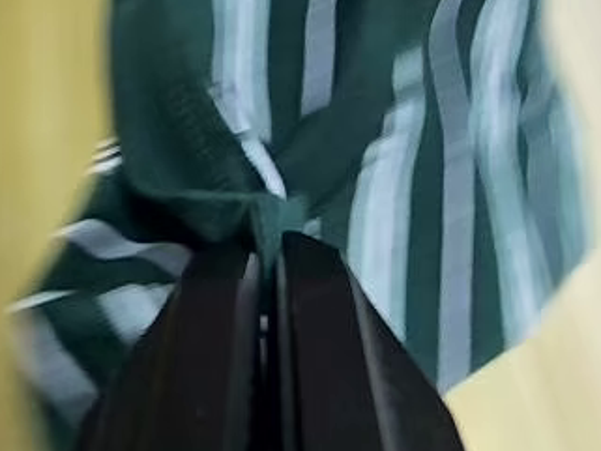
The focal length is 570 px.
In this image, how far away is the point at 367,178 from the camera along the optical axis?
0.533 feet

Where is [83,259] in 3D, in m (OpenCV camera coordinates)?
(-0.046, 0.007, 0.119)

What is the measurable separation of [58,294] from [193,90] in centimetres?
5.8

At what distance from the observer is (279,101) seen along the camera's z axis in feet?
0.524

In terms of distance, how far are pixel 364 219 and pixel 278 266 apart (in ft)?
0.244

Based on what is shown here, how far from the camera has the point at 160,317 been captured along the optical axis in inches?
2.80

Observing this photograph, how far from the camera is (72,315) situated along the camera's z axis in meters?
0.114

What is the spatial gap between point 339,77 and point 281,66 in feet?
0.065

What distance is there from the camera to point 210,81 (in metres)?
0.141

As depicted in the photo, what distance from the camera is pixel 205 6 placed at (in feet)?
0.501

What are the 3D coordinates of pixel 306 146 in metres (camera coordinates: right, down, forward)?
(0.001, -0.022, 0.158)

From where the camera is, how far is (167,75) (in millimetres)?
141

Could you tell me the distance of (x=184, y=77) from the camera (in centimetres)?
14.1

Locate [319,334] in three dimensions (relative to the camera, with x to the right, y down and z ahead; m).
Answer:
(0.002, 0.013, 0.068)

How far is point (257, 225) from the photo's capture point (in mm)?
104
